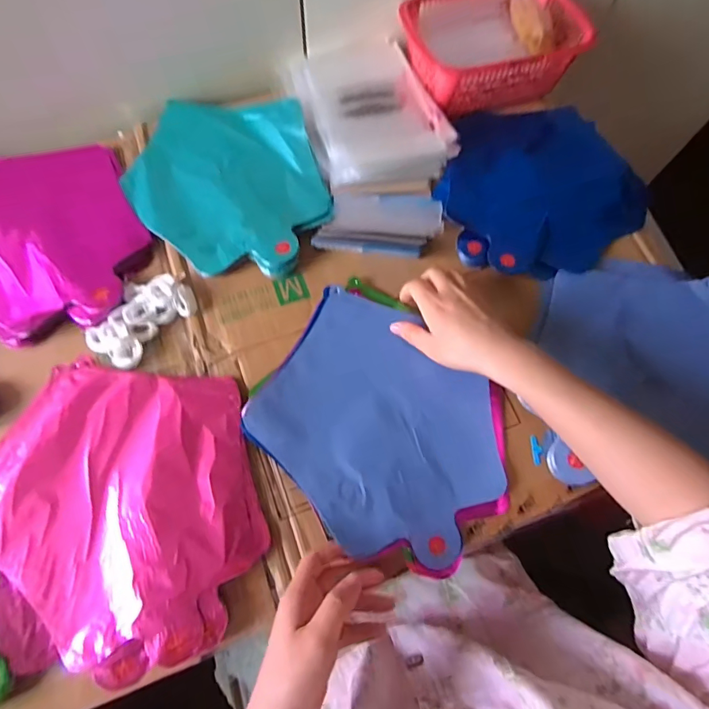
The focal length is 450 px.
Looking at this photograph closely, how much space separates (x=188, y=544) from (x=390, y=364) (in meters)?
0.243

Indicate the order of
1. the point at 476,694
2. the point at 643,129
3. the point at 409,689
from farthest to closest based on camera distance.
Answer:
the point at 643,129
the point at 409,689
the point at 476,694

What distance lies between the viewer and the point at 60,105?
52.6cm

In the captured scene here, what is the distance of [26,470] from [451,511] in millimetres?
384

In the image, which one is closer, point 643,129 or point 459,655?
point 459,655

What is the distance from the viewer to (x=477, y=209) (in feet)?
1.716

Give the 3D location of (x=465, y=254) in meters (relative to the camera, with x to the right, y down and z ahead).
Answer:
(0.122, -0.110, 0.493)

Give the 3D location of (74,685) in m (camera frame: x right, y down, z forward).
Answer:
(-0.218, 0.258, 0.350)

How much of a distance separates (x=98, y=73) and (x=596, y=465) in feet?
2.270

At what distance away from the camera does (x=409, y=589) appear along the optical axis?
518 mm

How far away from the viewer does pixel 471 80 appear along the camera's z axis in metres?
0.522

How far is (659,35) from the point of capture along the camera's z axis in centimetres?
105.7

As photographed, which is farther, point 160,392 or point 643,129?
point 643,129

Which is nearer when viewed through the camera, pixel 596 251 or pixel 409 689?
pixel 409 689

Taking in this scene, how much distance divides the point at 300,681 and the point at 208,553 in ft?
0.422

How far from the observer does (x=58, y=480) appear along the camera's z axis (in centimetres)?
39.9

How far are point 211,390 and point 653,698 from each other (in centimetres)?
40.8

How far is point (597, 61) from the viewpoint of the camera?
119.8 centimetres

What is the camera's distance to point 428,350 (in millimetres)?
416

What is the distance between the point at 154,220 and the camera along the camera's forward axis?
49.3 cm

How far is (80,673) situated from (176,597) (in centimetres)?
8.7

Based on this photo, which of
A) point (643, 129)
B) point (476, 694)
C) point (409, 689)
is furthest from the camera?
point (643, 129)

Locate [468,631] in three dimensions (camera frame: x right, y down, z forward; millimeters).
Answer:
(124, 300, 488)
